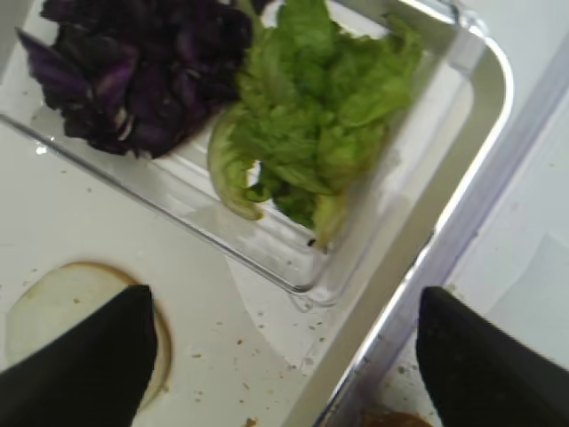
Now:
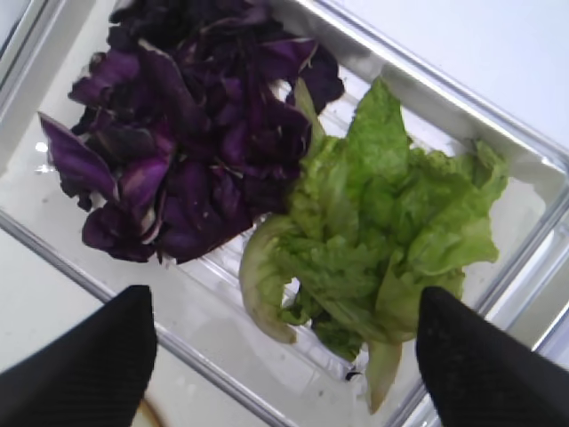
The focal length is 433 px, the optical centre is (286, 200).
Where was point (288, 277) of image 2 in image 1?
[249, 162]
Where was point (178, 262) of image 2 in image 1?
[152, 157]
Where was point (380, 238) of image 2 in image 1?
[316, 106]
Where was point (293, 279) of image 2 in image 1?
[255, 164]
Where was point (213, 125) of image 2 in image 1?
[164, 24]
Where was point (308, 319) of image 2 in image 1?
[270, 196]
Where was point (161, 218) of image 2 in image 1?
[131, 114]
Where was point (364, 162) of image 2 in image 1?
[295, 40]
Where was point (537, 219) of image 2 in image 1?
[455, 84]
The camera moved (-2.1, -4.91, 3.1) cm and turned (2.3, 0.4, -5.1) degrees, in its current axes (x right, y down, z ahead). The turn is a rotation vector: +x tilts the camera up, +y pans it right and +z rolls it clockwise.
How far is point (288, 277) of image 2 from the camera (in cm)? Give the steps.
In image 1: (249, 162)
Lens distortion: small
Corrected for the turn = (249, 162) rotated by (-2.3, -0.4, 5.1) degrees = (249, 176)
Parallax in y = 176 - 277 = -101 px
Pixels from centre = 176 - 200 = -24 px
Depth = (focal length * move down - pixels from centre * move ahead) / parallax = (433 * (-4.91) - (-24) * 3.1) / (-101) = (-2126.03 - (-74.4)) / (-101) = -2051.63 / (-101) = 20.3 cm
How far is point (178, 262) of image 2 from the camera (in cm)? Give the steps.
In image 1: (152, 157)
Lens distortion: small
Corrected for the turn = (152, 157) rotated by (-2.3, -0.4, 5.1) degrees = (153, 163)
Parallax in y = 163 - 262 = -99 px
Pixels from centre = 163 - 200 = -37 px
Depth = (focal length * move down - pixels from centre * move ahead) / parallax = (433 * (-4.91) - (-37) * 3.1) / (-99) = (-2126.03 - (-114.7)) / (-99) = -2011.33 / (-99) = 20.3 cm
